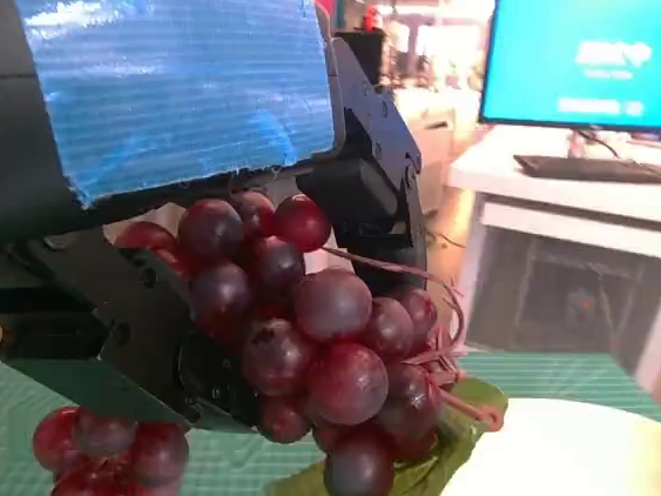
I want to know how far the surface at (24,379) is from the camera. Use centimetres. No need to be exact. 39
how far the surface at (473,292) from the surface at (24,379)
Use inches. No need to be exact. 53
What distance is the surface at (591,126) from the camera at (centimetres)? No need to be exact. 116
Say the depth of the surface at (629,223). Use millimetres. 1110
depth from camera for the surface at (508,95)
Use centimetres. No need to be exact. 120
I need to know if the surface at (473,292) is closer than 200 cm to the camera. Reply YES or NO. YES
